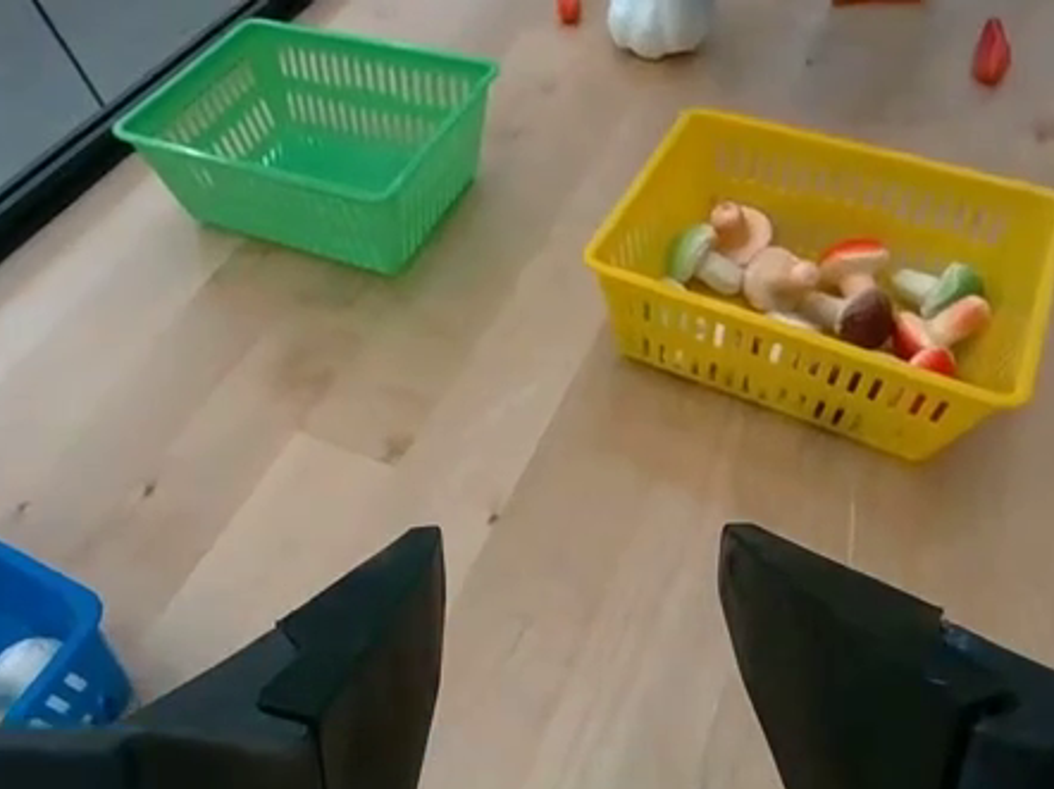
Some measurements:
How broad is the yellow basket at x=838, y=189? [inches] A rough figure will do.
6
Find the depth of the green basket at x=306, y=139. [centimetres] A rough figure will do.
43
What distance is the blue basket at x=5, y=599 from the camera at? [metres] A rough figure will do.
0.25
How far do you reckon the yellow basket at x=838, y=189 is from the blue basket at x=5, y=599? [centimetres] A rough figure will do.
35
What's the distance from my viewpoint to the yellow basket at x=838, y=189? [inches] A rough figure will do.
13
